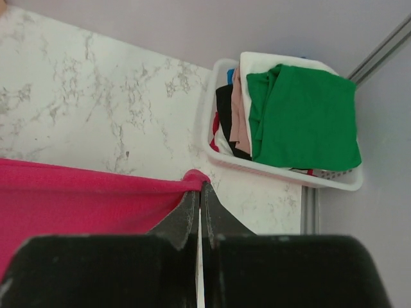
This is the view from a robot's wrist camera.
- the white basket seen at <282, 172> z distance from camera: 479 millimetres
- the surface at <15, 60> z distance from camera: 583 millimetres
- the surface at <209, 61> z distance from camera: 679 millimetres
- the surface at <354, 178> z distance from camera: 507 millimetres
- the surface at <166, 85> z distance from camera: 643 millimetres
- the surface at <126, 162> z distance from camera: 529 millimetres
